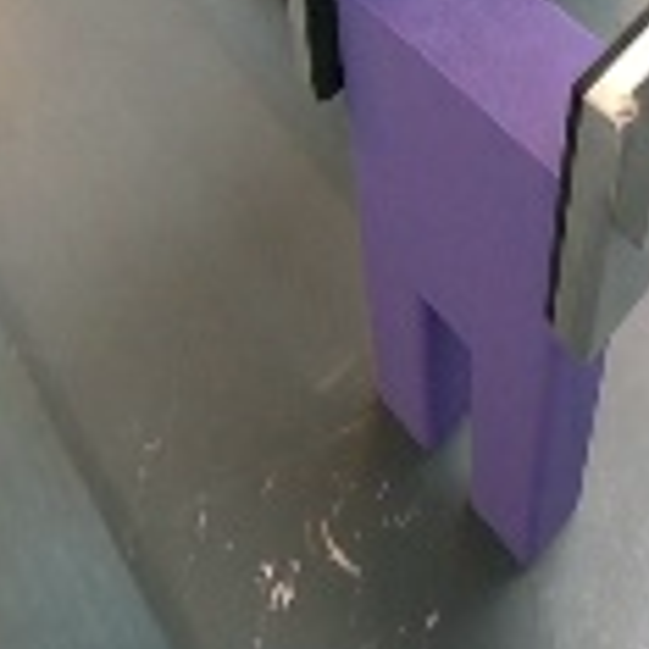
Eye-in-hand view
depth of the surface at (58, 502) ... 0.201 meters
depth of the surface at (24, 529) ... 0.190 meters
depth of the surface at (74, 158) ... 0.273 meters
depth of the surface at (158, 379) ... 0.234 meters
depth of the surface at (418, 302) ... 0.180 meters
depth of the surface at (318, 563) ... 0.205 meters
